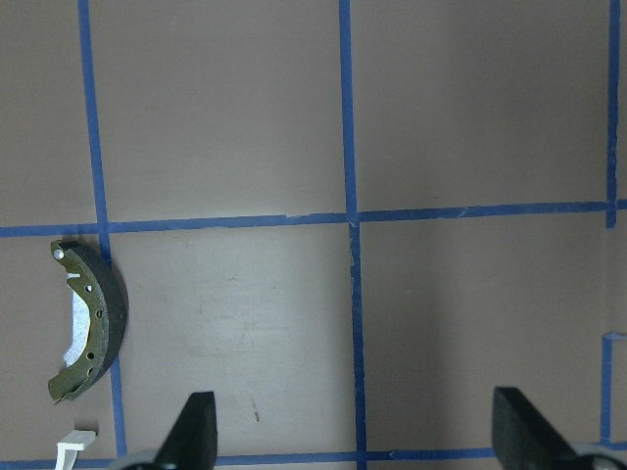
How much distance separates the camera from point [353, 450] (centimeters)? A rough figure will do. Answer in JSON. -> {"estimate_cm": 45}
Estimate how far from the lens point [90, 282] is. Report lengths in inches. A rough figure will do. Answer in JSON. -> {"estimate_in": 16}
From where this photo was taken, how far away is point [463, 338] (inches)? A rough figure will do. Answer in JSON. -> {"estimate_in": 17}
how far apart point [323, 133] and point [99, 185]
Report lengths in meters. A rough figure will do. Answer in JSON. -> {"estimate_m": 0.22}
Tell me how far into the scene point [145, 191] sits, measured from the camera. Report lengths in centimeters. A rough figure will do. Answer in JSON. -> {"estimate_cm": 43}
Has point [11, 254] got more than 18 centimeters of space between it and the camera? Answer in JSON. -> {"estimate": true}
